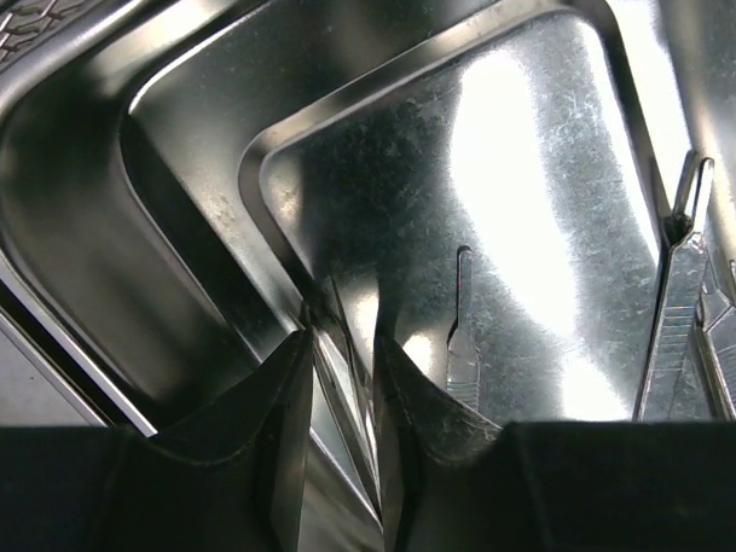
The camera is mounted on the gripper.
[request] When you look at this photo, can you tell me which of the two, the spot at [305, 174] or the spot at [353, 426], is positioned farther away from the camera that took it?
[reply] The spot at [353, 426].
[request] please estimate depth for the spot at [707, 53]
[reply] 11.4 cm.
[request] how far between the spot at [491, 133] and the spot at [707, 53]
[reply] 4.8 cm.
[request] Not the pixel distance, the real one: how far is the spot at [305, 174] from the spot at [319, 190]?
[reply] 0.5 cm.
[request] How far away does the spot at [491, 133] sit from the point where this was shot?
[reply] 12.3 cm.
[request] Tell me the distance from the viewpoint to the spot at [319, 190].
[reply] 13.1 cm.
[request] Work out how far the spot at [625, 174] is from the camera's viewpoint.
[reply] 12.7 cm.
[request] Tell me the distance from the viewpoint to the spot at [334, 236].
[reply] 13.6 cm.
